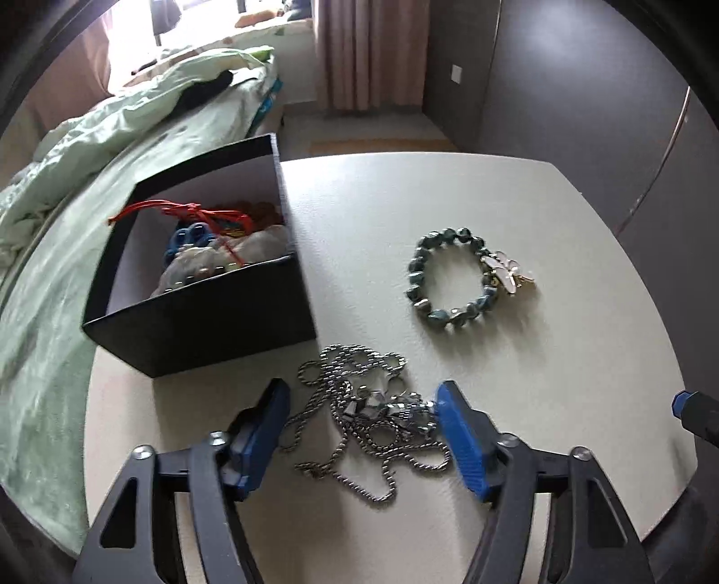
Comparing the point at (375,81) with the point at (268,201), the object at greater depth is the point at (375,81).
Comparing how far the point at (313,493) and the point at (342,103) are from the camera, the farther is the point at (342,103).
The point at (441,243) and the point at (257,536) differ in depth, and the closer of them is the point at (257,536).
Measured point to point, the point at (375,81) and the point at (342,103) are 225 mm apart.
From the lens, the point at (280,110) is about 1091 mm away.
